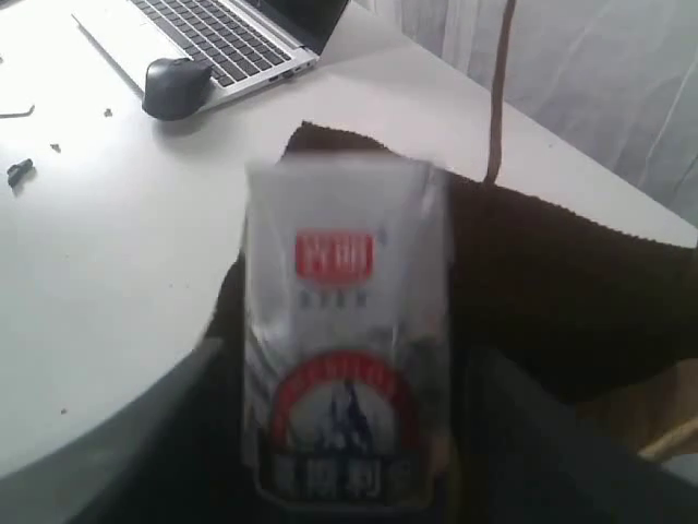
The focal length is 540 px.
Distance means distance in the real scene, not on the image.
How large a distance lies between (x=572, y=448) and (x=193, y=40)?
809 mm

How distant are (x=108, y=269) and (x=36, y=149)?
22.9 centimetres

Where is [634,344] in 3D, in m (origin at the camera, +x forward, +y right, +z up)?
(0.192, 0.102, -0.038)

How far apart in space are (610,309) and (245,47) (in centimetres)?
68.3

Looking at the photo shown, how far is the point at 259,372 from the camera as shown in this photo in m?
0.102

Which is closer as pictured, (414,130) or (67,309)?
(67,309)

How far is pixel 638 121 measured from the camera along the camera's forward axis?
0.675 metres

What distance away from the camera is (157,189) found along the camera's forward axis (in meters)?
0.579

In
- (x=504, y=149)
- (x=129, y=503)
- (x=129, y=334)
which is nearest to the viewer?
(x=129, y=503)

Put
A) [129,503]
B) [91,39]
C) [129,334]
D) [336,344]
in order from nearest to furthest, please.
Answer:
[129,503] < [336,344] < [129,334] < [91,39]

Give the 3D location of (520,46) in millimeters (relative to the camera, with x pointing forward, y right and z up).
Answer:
(771, 247, 273)

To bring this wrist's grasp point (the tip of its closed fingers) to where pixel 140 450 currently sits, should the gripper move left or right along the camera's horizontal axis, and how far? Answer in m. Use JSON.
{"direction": "left", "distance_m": 0.027}

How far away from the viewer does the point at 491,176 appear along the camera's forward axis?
0.577m

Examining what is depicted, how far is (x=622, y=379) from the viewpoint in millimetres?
198

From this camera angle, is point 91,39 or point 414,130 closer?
point 414,130

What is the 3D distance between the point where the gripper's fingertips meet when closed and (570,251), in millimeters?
115

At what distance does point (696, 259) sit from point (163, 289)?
1.387 feet

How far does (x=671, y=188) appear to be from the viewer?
68.0cm

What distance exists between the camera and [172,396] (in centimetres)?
8.8

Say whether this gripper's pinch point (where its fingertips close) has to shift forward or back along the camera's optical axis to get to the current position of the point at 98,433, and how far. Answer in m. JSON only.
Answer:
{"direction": "back", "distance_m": 0.043}

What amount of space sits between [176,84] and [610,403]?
586mm

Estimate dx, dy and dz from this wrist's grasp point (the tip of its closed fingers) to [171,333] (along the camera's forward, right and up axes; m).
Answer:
(0.340, -0.149, -0.049)

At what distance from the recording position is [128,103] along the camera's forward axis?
0.689m

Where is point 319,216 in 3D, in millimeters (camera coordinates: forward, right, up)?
(104, -6, 4)

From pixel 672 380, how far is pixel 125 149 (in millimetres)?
596

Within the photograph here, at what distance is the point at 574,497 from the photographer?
0.216 feet
